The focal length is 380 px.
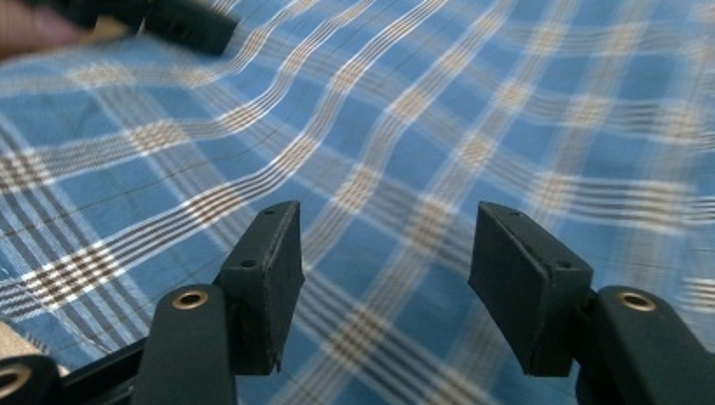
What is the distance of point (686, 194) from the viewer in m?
0.164

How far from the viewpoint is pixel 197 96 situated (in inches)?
7.49

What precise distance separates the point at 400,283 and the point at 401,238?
18mm

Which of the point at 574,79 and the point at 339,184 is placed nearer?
the point at 339,184

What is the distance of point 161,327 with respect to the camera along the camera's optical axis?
0.200ft

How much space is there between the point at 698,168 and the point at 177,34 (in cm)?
26.2

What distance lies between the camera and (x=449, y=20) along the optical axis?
224 millimetres

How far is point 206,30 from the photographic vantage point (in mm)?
199

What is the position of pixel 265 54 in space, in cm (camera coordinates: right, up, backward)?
(-5.1, 8.2, -21.0)

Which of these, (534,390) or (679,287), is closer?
(534,390)

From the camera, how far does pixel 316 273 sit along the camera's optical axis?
14.2 centimetres

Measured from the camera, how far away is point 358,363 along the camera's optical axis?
12.5cm

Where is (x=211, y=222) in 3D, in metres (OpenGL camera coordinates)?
(-0.058, -0.008, -0.151)

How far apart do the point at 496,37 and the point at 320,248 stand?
0.167m

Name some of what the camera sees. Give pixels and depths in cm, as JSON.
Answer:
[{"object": "cloth", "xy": [405, 100], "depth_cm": 19.1}]

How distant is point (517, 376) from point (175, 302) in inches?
3.52

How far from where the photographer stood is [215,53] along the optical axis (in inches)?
8.13

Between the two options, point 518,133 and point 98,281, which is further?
point 518,133
